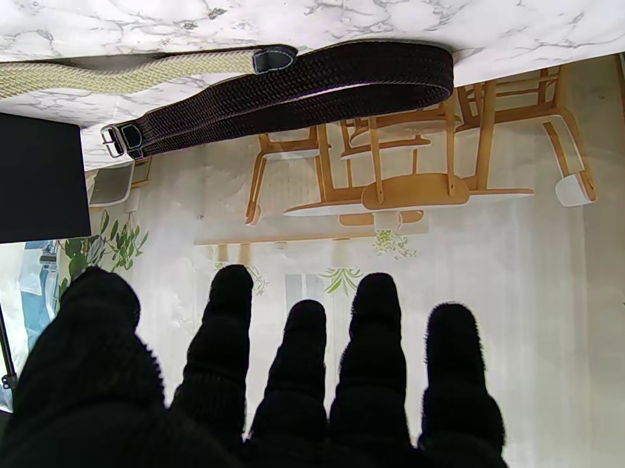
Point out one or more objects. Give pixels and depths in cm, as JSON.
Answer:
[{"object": "box", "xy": [2, 178], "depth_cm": 37.0}]

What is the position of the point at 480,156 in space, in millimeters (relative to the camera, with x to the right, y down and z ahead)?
(282, -130, 636)

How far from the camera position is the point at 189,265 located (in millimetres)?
789

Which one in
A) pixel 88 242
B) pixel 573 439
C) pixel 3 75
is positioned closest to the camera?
pixel 3 75

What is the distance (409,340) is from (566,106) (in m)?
0.454

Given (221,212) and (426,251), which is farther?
(221,212)

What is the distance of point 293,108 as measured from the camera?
39.6cm

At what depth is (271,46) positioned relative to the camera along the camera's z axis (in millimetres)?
289

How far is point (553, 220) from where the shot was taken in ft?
1.972

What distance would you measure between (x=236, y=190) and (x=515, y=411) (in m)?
0.649

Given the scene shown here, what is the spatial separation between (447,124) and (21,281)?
1388 millimetres

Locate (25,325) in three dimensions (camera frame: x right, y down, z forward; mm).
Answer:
(-984, 313, 1115)

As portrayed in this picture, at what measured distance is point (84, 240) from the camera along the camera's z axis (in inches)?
37.02

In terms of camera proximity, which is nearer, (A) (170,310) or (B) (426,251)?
(B) (426,251)

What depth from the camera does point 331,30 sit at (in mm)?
275

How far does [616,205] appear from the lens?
23.01 inches

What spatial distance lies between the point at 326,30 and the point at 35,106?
0.323 meters

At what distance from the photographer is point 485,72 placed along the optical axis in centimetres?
39.0
